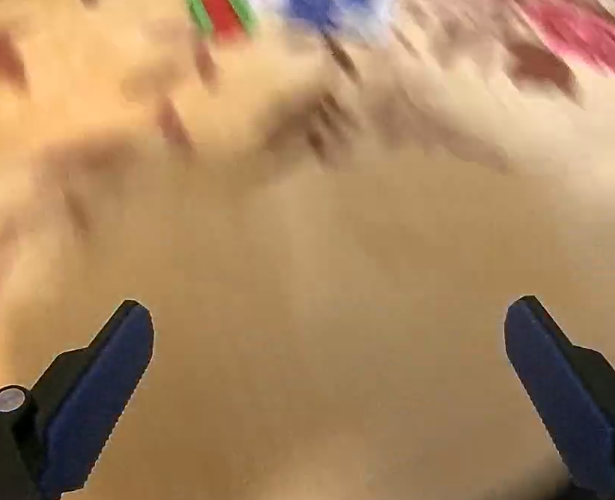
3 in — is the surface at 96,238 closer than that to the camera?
No.

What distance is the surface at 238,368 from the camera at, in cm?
Approximately 15 cm.

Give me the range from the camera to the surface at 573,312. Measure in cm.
Approximately 19 cm.

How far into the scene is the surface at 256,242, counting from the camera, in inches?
Approximately 7 in.

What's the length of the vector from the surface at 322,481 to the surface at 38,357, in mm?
Approximately 105 mm.

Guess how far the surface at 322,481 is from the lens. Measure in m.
Approximately 0.14 m.

